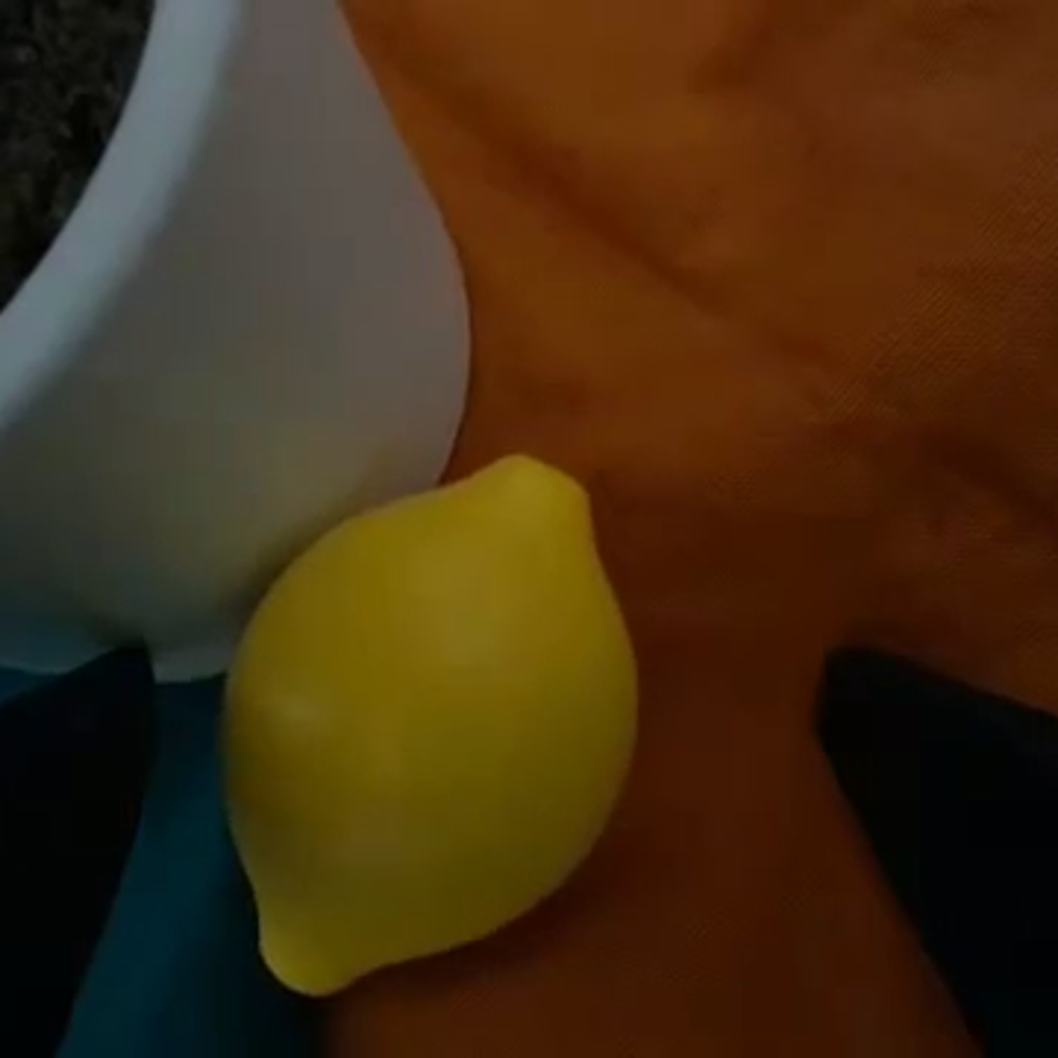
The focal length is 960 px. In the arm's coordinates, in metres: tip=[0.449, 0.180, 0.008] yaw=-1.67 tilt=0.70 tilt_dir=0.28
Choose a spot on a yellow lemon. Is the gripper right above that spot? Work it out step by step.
Yellow lemon: at (433, 721)
Where the gripper would land: (497, 704)
Gap right in the image ≈ -0.002 m
Gap up in the image ≈ -0.004 m
Image right, in the arm's axes = (cos(yaw), sin(yaw)) = (cos(-1.67), sin(-1.67)) = (-0.099, -0.995)
Image up, in the arm's axes = (-sin(yaw), cos(yaw)) = (0.995, -0.099)
Move = gap right * image right + gap up * image up = -0.002 * (-0.099, -0.995) + (-0.004) * (0.995, -0.099) = (-0.004, 0.002) m
Target = tip + move = (0.449, 0.180) + (-0.004, 0.002) = (0.445, 0.182) m
Distance to move = sqrt((-0.004)^2 + 0.002^2) = 0.004 m
Lined up (within 0.02 m)? 0.004 < 0.02, so yes
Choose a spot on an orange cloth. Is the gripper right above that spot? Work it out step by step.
Orange cloth: at (874, 295)
Where the gripper would land: (497, 704)
Gap right in the image ≈ 0.046 m
Gap up in the image ≈ 0.045 m
Image right, in the arm's axes = (cos(yaw), sin(yaw)) = (cos(-1.67), sin(-1.67)) = (-0.099, -0.995)
Image up, in the arm's axes = (-sin(yaw), cos(yaw)) = (0.995, -0.099)
Move = gap right * image right + gap up * image up = 0.046 * (-0.099, -0.995) + 0.045 * (0.995, -0.099) = (0.040, -0.050) m
Target = tip + move = (0.449, 0.180) + (0.040, -0.050) = (0.489, 0.130) m
Distance to move = sqrt(0.040^2 + (-0.050)^2) = 0.064 m
Lined up (within 0.02 m)? 0.064 >= 0.02, so no
